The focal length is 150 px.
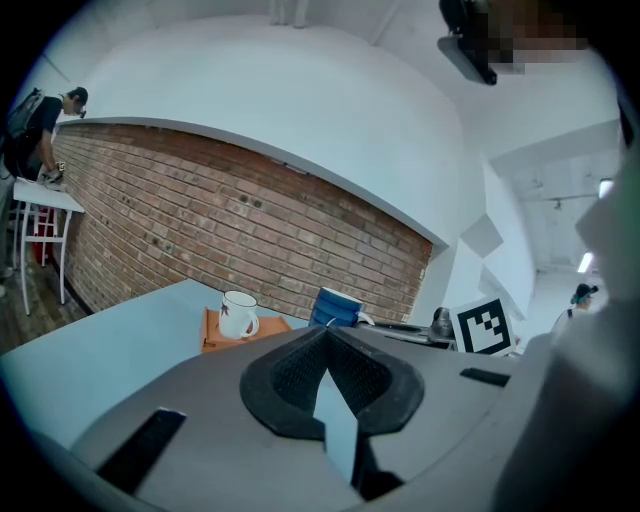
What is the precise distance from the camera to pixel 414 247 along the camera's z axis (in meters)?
0.829

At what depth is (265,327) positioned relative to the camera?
0.376 metres

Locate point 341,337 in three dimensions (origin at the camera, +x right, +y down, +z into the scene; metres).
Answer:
(0.014, 0.053, 0.090)

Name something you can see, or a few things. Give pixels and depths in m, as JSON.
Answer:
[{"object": "orange mat", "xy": [215, 331], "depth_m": 0.267}, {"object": "white mug", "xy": [237, 313], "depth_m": 0.266}, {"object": "blue cup", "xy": [339, 307], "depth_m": 0.205}]

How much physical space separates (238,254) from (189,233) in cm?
26.7

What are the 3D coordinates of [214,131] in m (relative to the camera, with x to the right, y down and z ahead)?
(-0.466, -0.547, 0.469)

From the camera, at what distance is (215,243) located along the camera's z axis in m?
0.597

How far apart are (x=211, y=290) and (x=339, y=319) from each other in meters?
0.633

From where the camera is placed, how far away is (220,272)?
23.79 inches

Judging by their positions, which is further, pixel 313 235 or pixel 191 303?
pixel 313 235

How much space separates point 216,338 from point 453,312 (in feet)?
1.257

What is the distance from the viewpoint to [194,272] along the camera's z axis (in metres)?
0.576

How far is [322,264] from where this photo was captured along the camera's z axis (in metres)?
0.706

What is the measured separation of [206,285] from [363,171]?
86.8 centimetres

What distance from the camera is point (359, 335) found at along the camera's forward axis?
0.095 m

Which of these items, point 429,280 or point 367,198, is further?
point 429,280

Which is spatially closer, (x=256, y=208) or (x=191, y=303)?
(x=191, y=303)

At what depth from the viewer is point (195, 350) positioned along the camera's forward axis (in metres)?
0.251
